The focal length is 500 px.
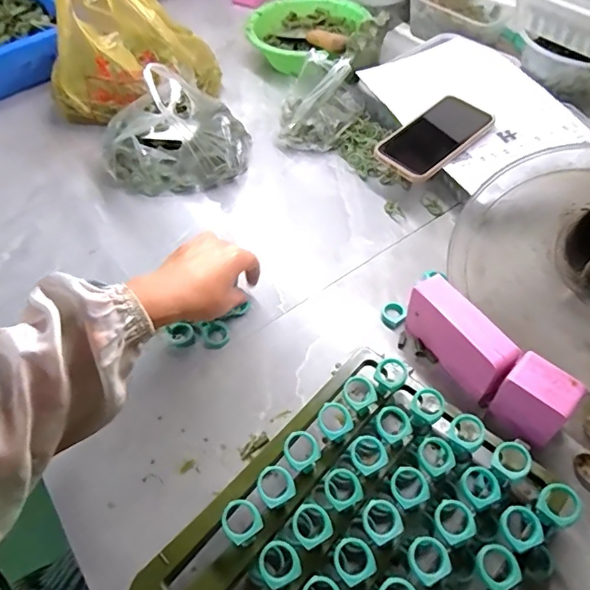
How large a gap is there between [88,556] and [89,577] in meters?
0.02

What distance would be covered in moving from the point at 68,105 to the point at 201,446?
0.57m

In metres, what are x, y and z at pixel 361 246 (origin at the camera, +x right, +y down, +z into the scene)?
(0.080, -0.059, 0.599)

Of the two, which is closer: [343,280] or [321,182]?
[343,280]

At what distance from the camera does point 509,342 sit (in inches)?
17.12

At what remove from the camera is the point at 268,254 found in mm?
598

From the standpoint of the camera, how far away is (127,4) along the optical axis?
0.68 m

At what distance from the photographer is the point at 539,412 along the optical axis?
408mm

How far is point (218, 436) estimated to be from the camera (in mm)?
461

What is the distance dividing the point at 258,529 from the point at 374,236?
369 millimetres

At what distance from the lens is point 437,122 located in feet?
2.16

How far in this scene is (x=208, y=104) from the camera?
66.8 cm

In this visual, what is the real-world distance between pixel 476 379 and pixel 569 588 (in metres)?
0.17

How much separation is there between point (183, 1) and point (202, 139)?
0.56 m

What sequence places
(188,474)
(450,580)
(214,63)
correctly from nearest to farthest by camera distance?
(450,580) < (188,474) < (214,63)

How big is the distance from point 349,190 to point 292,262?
149mm

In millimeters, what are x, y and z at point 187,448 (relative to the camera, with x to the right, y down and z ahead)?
(-99, 141, 454)

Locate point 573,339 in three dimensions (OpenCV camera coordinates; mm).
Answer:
(262, 42, 467)

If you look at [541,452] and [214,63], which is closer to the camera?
[541,452]

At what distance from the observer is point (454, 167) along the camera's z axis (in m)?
0.61

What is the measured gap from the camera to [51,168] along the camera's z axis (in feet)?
2.35

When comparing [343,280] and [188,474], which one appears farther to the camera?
[343,280]

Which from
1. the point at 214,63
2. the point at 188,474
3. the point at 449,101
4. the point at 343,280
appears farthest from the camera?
the point at 214,63
